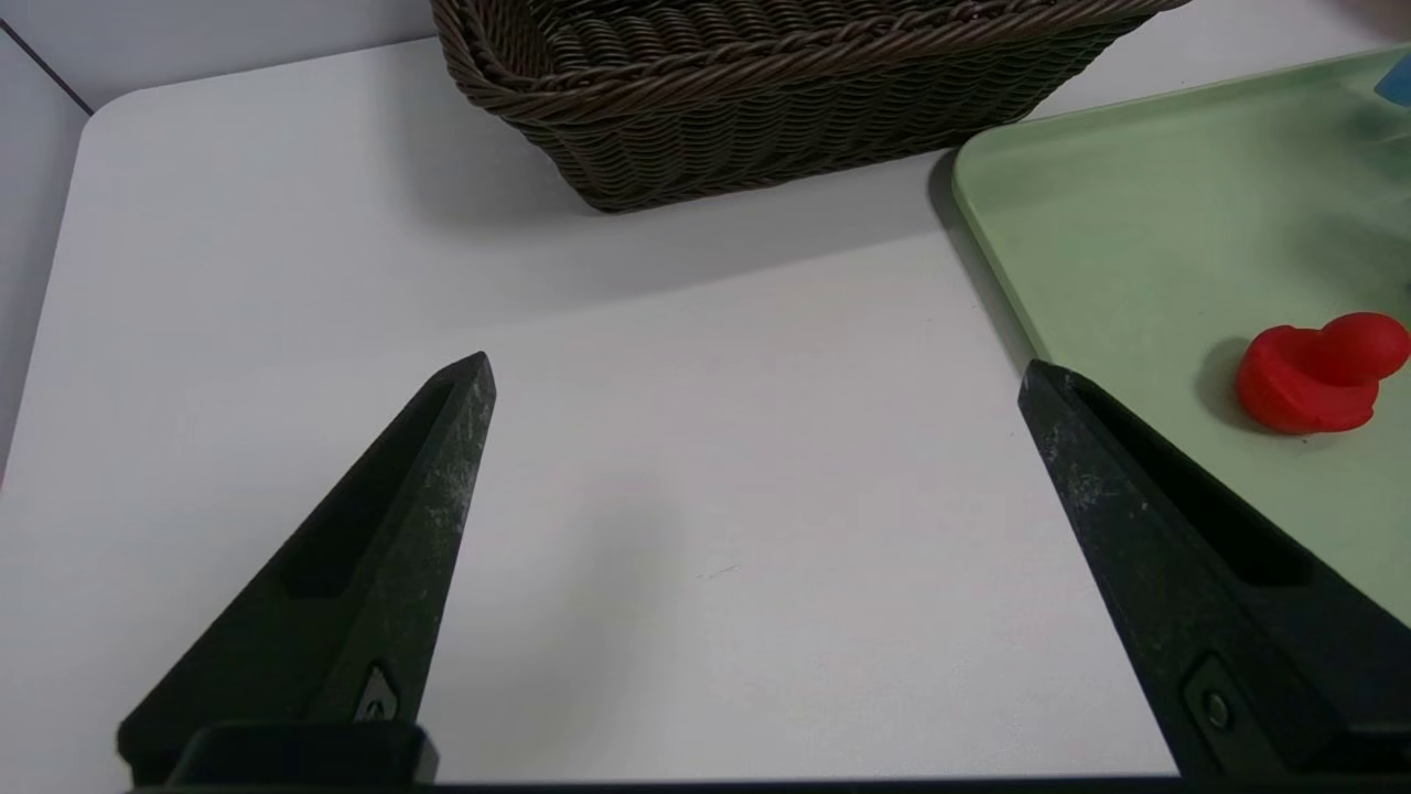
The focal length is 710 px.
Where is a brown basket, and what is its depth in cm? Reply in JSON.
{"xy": [684, 97], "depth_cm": 24.6}
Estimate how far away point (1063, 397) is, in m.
0.108
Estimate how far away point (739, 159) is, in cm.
31.8
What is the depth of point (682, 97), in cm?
24.6
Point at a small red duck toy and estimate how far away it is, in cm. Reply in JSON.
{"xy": [1310, 371], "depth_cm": 26.4}
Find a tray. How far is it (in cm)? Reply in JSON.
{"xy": [1187, 216], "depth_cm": 32.8}
